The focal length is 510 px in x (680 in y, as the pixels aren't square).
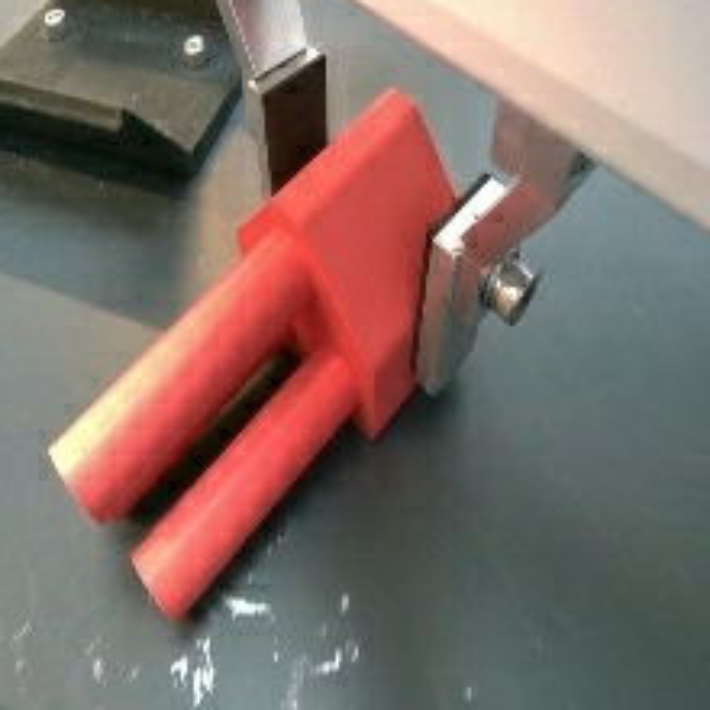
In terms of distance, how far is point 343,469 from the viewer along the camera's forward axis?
137 millimetres

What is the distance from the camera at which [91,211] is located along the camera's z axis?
188 millimetres

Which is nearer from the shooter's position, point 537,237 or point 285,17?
point 285,17

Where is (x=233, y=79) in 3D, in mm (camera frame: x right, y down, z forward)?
(-51, -88, 215)

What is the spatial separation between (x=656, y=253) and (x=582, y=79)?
0.418ft

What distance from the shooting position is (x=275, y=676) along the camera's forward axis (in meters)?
0.113

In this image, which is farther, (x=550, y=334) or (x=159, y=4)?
(x=159, y=4)

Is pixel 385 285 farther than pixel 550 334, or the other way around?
pixel 550 334

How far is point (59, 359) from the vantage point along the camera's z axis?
0.512ft

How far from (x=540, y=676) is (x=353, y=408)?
0.215 feet

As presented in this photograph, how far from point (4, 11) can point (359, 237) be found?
0.258m

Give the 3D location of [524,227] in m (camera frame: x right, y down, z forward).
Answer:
(0.035, -0.020, 0.106)

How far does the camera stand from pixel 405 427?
142mm

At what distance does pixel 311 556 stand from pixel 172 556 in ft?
0.110

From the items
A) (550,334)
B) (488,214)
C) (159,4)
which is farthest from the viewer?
(159,4)

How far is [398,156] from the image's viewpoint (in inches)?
5.15

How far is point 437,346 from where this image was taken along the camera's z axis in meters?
0.128

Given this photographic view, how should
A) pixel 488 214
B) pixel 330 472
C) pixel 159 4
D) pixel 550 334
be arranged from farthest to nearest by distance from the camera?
pixel 159 4 → pixel 550 334 → pixel 330 472 → pixel 488 214

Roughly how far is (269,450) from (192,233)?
0.269ft

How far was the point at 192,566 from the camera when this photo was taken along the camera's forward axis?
0.392 ft

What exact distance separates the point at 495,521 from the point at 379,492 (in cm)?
3.0

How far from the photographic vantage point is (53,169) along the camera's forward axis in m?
0.200

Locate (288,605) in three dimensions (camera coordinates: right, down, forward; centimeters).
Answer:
(-1.6, 4.6, 12.0)
